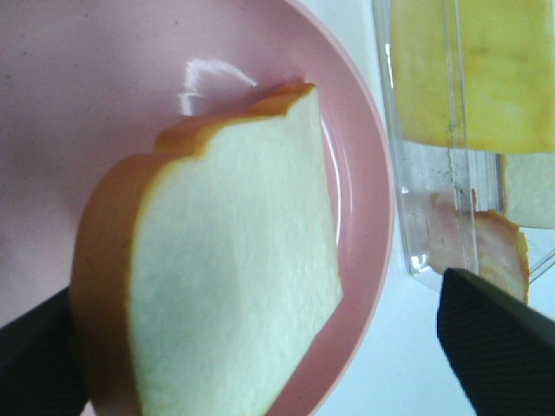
<question>Hey, which is nearer the camera, the spot at (506,263) or the spot at (393,168)?</question>
<answer>The spot at (506,263).</answer>
<question>Depth reading at the round pink plate @ (209,78)? Round it. Write numbers in words.</question>
<answer>Eighteen centimetres.</answer>
<question>What's the spatial distance between the round pink plate @ (209,78) and the spot at (474,307)? Round it. Write numbers in words.</question>
<answer>Thirteen centimetres.</answer>
<question>Out of the spot at (474,307) and the spot at (398,327), which one is the farther away?</question>
<answer>The spot at (398,327).</answer>
<question>In terms of distance from the camera, does the spot at (510,187) exceed the spot at (336,78)?</question>
<answer>Yes.</answer>
<question>Tell me the distance between the camera and the spot at (552,360). Round it. Write numbers in words.</question>
<answer>Eight centimetres.</answer>
<question>Report the point-to-point distance between the spot at (336,78) and the spot at (510,187). Round it. Write numbers in words.</question>
<answer>Nineteen centimetres.</answer>
